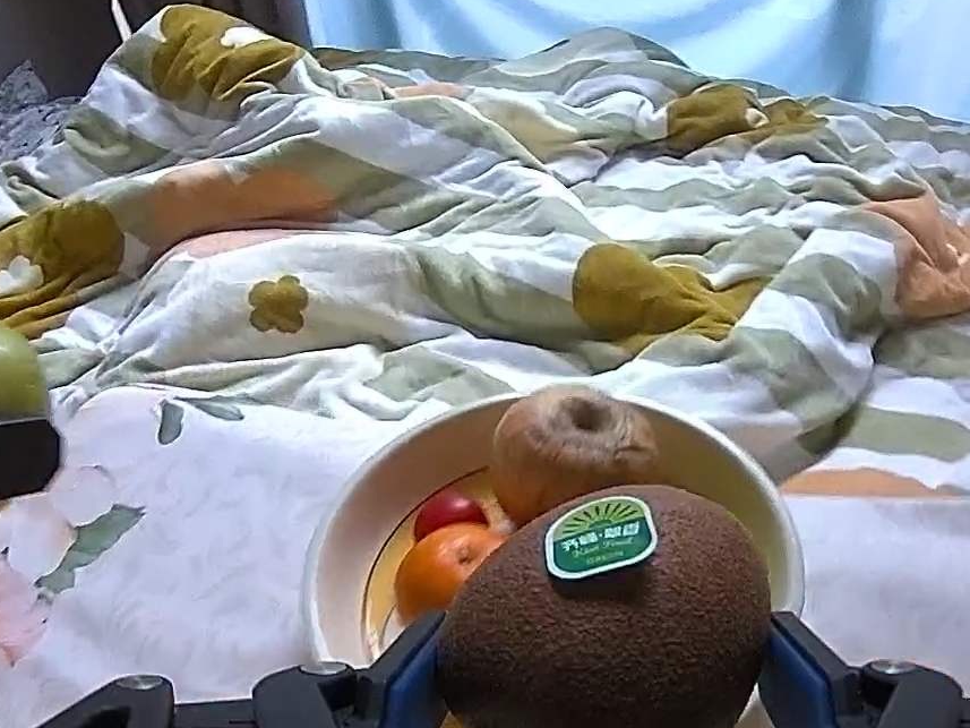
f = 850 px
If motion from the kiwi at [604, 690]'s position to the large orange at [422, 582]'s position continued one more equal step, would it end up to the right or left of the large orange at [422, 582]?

left

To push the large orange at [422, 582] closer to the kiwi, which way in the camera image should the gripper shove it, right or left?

right

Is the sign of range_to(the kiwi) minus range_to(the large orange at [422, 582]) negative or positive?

negative

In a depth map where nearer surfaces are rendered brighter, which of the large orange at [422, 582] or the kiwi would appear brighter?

the kiwi

